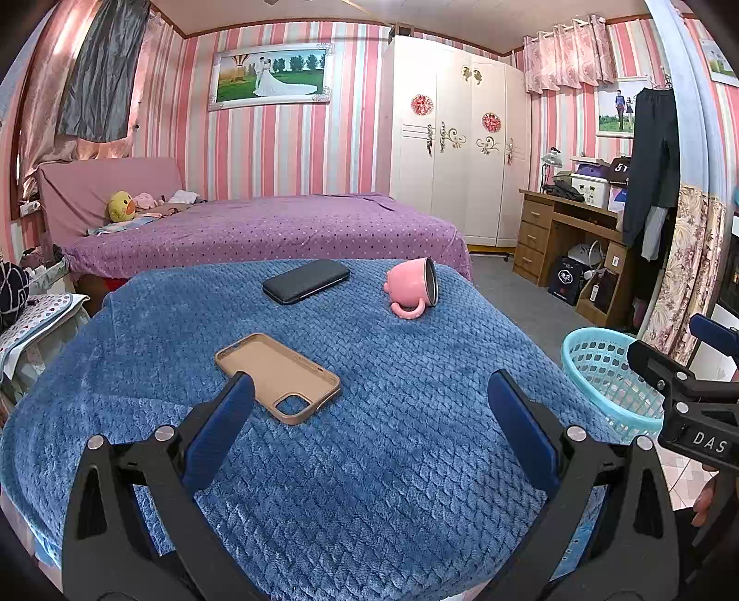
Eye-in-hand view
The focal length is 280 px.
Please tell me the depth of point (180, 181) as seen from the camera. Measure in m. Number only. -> 2.474
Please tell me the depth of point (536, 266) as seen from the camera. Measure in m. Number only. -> 2.026
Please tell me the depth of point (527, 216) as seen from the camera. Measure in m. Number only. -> 2.076
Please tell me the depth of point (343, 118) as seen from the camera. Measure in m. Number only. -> 2.592
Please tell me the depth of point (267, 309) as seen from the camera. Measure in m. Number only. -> 0.420
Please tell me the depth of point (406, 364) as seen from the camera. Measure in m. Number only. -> 0.317
